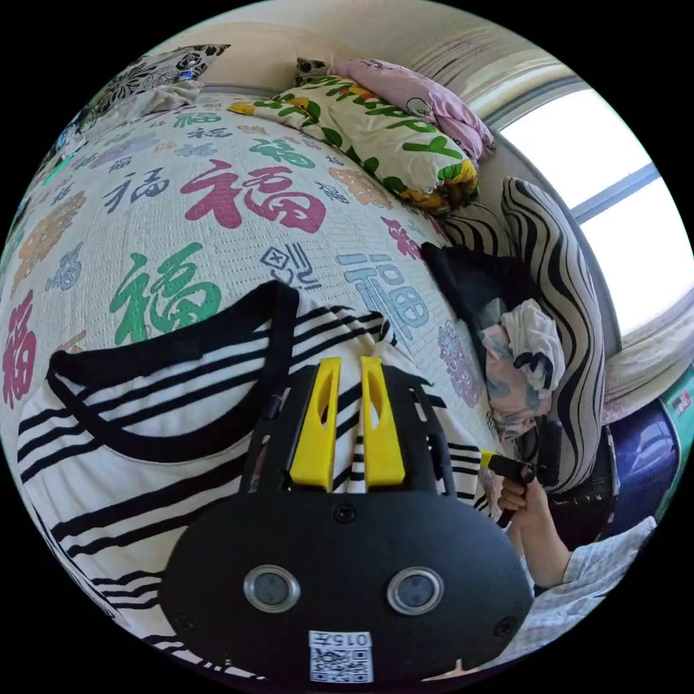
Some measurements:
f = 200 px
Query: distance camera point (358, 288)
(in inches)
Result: About 9.8 inches
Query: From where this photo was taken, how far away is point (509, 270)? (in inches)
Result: About 16.3 inches
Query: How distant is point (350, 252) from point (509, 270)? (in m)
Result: About 0.454 meters
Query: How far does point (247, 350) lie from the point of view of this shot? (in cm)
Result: About 14.9 centimeters
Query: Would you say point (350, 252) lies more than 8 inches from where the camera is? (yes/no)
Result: Yes
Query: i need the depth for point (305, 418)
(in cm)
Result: About 8.1 centimeters
